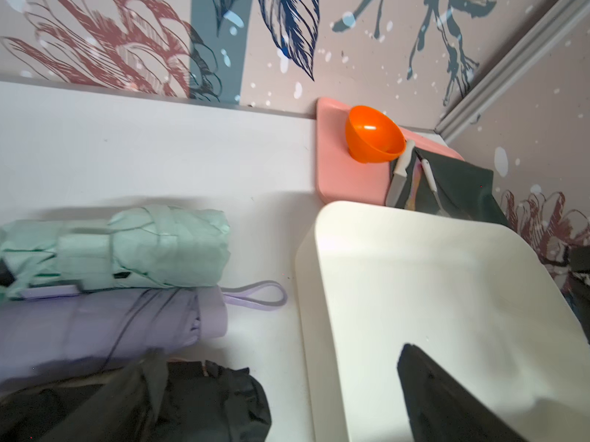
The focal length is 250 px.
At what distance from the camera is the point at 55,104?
291mm

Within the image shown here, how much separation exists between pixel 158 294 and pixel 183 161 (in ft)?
0.595

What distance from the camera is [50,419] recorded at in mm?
119

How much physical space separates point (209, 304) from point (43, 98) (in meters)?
0.325

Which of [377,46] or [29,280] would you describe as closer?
[29,280]

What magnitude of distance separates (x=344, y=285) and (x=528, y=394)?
0.932 ft

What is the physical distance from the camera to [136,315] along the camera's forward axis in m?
0.178

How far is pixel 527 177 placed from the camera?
575mm

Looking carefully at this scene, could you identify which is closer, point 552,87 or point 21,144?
point 21,144

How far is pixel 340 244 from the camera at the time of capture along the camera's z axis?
1.048 ft

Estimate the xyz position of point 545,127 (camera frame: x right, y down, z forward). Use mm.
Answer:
(524, -184, 543)

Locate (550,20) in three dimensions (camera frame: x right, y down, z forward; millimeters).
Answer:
(503, -370, 507)

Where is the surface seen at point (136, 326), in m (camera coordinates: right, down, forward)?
(-0.114, 0.071, 0.173)

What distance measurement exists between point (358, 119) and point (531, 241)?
0.479 meters

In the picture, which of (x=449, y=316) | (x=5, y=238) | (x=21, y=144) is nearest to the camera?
(x=5, y=238)

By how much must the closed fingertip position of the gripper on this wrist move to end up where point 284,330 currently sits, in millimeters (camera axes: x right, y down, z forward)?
(-7, 60, 167)

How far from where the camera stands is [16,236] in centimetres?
16.6

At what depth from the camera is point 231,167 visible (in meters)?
0.348

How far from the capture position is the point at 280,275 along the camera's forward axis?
0.961ft

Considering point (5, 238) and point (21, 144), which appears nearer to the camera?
point (5, 238)

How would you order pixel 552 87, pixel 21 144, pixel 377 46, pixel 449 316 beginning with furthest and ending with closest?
pixel 552 87 > pixel 377 46 > pixel 449 316 > pixel 21 144

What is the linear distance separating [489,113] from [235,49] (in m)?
0.620

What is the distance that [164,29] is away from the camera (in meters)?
0.339

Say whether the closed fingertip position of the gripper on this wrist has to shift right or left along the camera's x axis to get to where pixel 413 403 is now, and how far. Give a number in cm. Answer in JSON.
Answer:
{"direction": "right", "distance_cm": 4.6}

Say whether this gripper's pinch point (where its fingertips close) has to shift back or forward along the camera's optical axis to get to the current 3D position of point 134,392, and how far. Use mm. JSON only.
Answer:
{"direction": "back", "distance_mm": 22}

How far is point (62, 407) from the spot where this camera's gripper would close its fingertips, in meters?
0.127

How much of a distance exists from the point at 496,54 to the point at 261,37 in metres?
0.562
